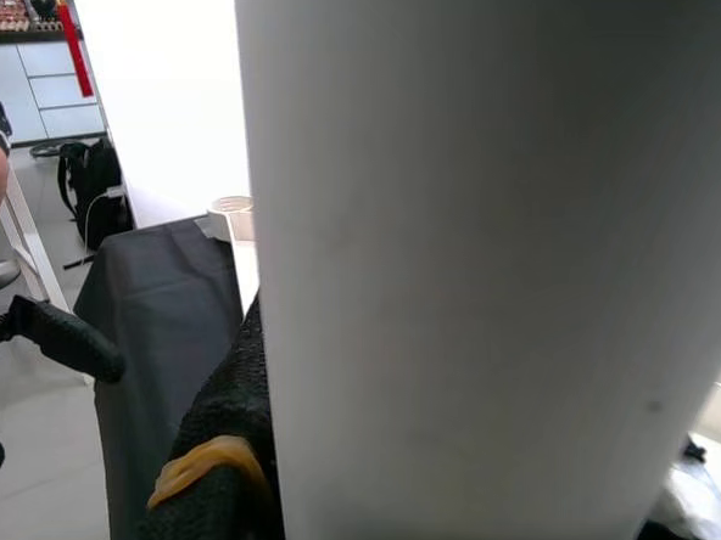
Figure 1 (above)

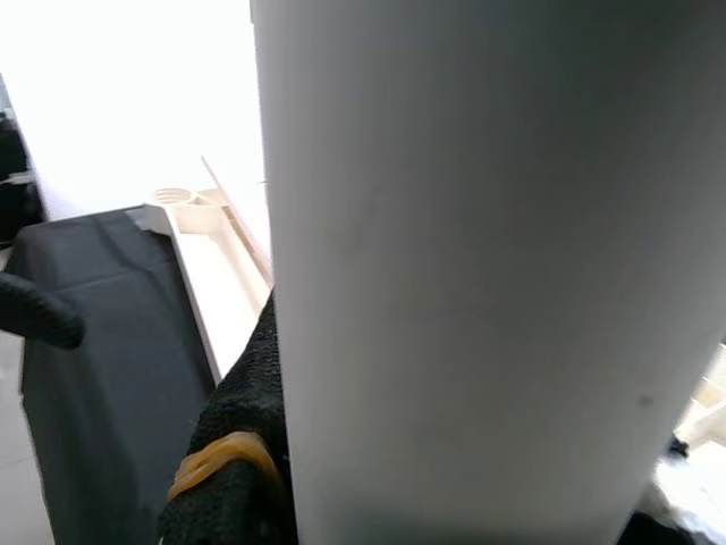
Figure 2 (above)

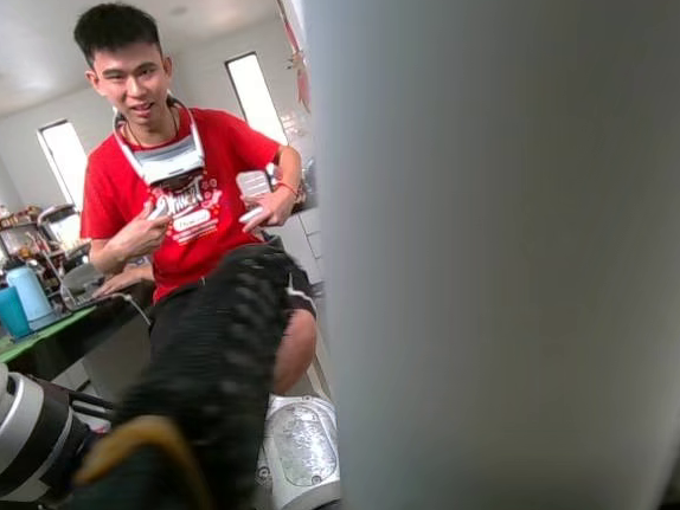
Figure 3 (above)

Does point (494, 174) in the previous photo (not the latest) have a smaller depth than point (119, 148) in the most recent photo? yes
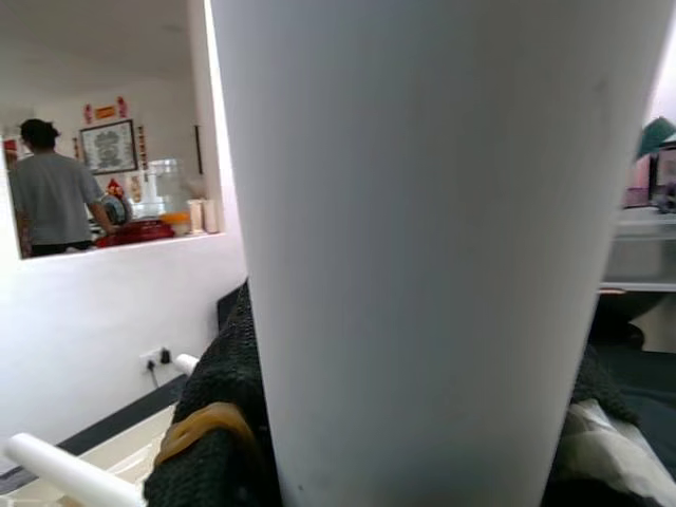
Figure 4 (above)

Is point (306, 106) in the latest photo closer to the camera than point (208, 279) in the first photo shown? yes
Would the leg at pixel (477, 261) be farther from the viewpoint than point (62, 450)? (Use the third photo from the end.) no
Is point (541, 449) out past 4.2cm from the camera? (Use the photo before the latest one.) yes
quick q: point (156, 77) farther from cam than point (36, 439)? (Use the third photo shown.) yes
